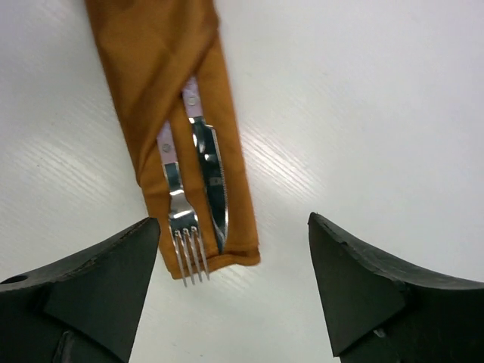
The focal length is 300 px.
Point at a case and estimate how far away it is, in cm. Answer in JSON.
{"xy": [151, 60], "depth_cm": 21.6}
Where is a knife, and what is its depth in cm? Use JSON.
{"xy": [212, 181], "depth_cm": 24.6}
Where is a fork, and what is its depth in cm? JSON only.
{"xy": [181, 227], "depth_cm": 24.9}
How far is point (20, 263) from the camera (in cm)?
24.6
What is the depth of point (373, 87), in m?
0.277
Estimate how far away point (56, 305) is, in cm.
6.7
